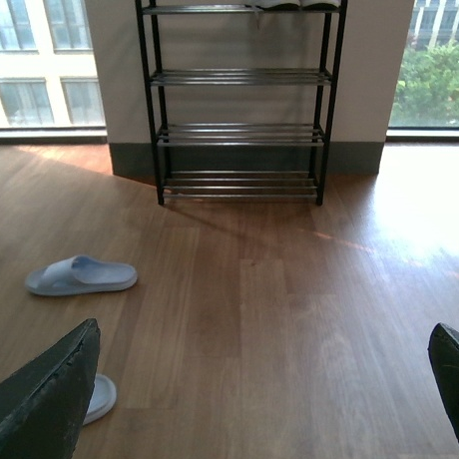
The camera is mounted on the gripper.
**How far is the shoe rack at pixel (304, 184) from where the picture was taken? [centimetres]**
132.8 cm.

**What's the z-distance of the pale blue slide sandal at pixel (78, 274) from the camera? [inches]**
34.4 in.

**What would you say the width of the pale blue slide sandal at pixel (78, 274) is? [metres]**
0.086 m.

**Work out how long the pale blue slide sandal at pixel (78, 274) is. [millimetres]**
243 mm.

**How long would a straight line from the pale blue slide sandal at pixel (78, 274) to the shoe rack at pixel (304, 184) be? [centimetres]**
78.5 cm.

